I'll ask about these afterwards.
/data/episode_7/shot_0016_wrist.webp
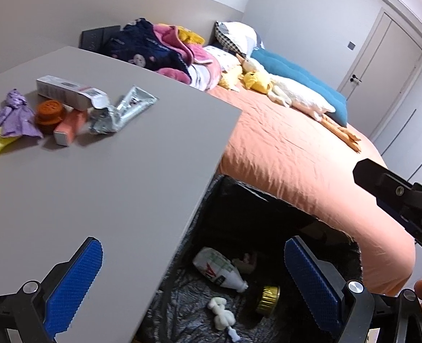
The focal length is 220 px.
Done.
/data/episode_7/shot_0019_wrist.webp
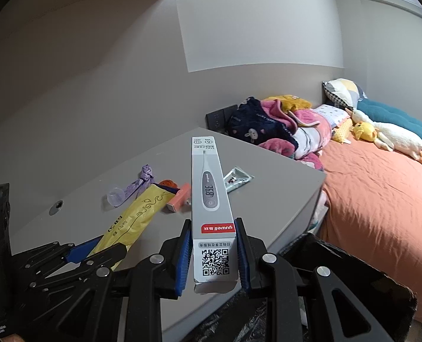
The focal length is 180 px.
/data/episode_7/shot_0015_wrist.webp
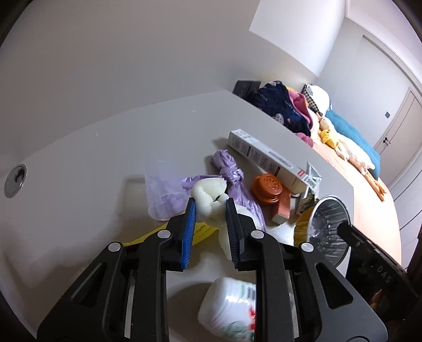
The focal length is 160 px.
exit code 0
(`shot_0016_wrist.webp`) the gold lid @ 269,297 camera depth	45 centimeters
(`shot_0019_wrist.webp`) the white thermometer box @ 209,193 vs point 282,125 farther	Point 282,125
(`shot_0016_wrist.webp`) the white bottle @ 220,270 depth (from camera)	47 centimeters
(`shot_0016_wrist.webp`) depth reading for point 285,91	150 centimeters
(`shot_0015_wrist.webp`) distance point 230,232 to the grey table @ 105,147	22 centimeters
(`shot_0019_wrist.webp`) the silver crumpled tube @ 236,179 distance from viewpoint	38 centimeters
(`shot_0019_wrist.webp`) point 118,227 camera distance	17 centimeters
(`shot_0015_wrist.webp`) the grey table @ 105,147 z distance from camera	21 centimeters
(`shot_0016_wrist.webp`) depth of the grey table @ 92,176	21 centimeters
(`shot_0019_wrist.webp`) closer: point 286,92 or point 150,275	Point 150,275
